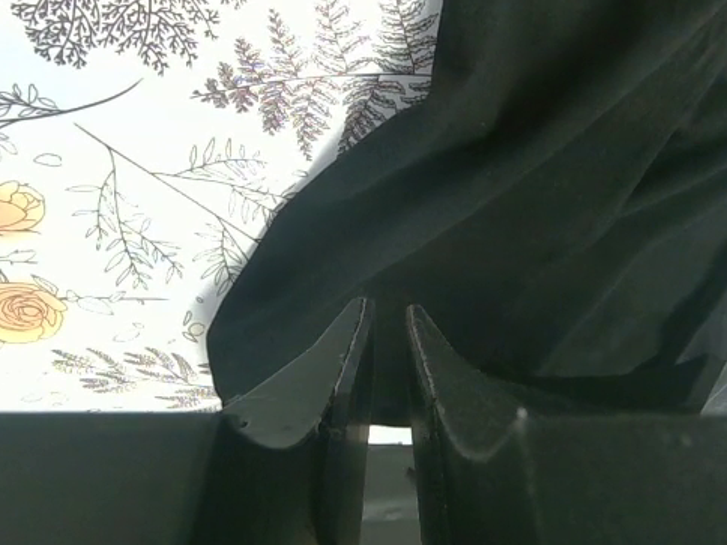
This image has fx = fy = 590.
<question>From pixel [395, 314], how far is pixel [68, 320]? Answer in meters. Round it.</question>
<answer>That's roughly 0.12 m.</answer>
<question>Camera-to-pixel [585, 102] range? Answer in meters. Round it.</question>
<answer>The depth is 0.18 m.</answer>
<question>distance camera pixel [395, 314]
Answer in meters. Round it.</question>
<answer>Close to 0.23 m.</answer>
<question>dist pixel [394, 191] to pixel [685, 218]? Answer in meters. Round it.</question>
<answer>That's roughly 0.13 m.</answer>
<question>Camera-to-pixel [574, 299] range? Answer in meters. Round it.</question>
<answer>Its depth is about 0.26 m.</answer>
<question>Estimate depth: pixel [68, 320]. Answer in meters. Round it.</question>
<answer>The camera is 0.20 m from pixel [68, 320].</answer>
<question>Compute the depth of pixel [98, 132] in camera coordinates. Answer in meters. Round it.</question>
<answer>It's about 0.16 m away.</answer>
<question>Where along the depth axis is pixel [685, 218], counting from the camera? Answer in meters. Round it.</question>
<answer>Close to 0.24 m.</answer>
